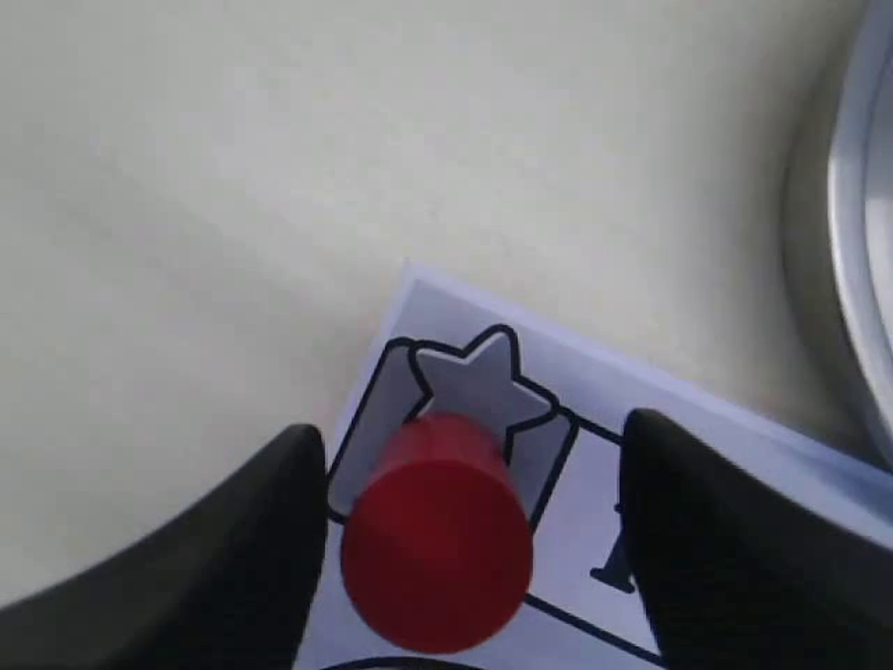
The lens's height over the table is 175 millimeters.
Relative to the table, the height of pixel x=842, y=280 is 46 millimeters.
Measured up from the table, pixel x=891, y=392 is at 45 millimeters.
